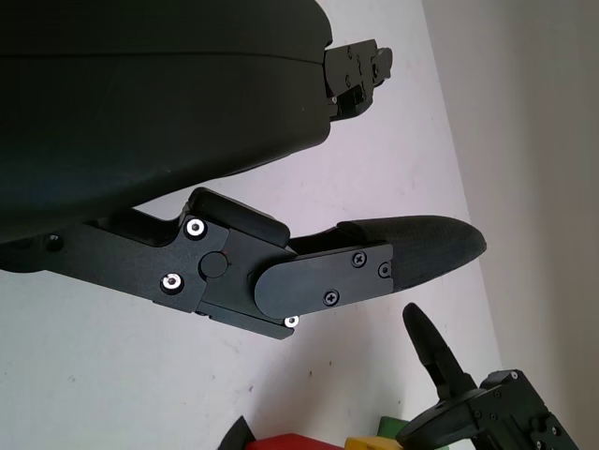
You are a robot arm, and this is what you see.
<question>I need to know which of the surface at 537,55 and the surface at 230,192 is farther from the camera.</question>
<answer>surface at 537,55</answer>
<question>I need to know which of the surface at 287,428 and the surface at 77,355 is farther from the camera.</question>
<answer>surface at 287,428</answer>
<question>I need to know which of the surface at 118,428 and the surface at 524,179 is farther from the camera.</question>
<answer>surface at 524,179</answer>
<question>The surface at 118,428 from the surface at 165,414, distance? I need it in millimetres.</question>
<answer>19</answer>
